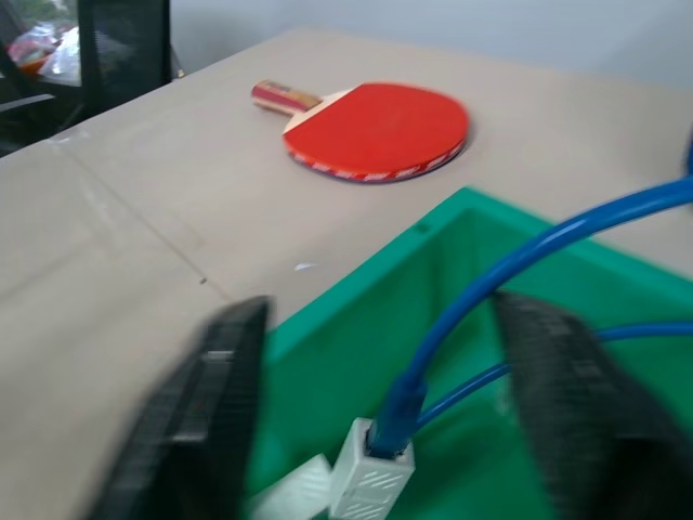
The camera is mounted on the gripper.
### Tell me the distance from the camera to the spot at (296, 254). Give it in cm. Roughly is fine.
29 cm.

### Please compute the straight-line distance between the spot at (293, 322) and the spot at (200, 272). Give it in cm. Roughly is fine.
17 cm.

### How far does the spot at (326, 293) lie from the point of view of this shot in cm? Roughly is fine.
15 cm.

